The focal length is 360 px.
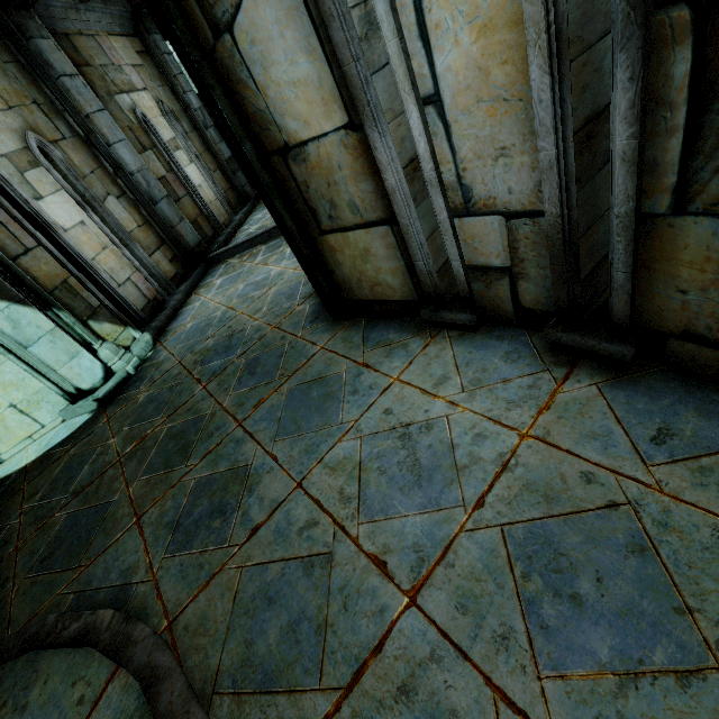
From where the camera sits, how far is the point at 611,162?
54.8 inches

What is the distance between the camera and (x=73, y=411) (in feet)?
14.1

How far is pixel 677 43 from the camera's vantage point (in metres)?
1.05

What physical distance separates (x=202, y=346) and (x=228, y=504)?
249 cm

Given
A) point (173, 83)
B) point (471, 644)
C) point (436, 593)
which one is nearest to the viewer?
point (471, 644)

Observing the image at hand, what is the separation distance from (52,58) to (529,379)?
7.33 metres

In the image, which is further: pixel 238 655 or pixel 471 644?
pixel 238 655

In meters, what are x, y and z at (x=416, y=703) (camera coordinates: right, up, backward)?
(0.20, -1.22, -1.27)

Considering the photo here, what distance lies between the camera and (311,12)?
174 centimetres

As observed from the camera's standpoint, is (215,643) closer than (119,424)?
Yes

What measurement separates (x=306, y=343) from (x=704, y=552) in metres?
2.83

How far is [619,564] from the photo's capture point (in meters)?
1.31

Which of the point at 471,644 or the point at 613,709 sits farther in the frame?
the point at 471,644

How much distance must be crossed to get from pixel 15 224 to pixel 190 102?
19.5 ft

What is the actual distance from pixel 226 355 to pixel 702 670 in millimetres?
3848

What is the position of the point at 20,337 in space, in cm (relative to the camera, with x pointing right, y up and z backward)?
(-352, 23, -374)

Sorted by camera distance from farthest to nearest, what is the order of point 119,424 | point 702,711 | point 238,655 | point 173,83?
point 173,83 → point 119,424 → point 238,655 → point 702,711

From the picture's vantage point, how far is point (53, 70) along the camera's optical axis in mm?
4941

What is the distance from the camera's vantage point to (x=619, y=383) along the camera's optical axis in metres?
1.81

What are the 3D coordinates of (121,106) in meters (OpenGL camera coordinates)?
(-4.14, 4.41, -6.26)

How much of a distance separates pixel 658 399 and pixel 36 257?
5883 mm

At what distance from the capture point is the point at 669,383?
1707mm

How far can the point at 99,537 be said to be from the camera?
261 cm
